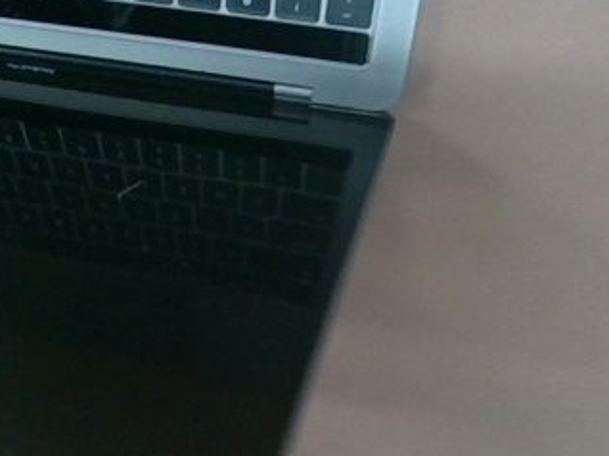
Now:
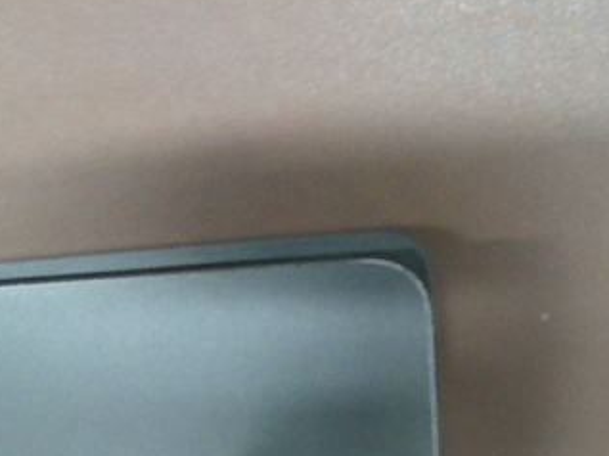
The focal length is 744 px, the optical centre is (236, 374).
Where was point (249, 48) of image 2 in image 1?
out of view
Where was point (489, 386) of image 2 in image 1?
out of view
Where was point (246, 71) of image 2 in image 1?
out of view
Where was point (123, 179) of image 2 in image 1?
out of view
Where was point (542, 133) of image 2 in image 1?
out of view
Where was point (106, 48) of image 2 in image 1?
out of view
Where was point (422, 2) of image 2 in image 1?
out of view
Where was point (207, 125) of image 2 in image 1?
out of view
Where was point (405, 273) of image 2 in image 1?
out of view
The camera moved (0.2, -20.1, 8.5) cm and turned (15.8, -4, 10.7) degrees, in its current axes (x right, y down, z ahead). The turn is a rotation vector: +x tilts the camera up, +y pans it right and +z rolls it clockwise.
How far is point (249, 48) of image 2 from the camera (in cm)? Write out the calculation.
Same point in image 1: out of view, so can't triangulate
Depth by eye ≈ 14.3 cm
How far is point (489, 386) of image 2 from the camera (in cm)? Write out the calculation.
Same point in image 1: out of view, so can't triangulate
Depth by eye ≈ 15.3 cm
